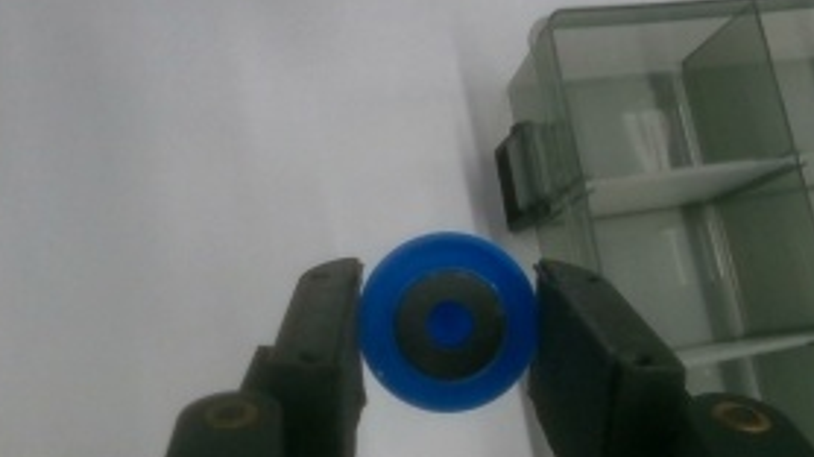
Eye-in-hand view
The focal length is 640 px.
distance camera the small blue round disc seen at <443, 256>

0.085 m

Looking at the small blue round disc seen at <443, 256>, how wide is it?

0.024 m

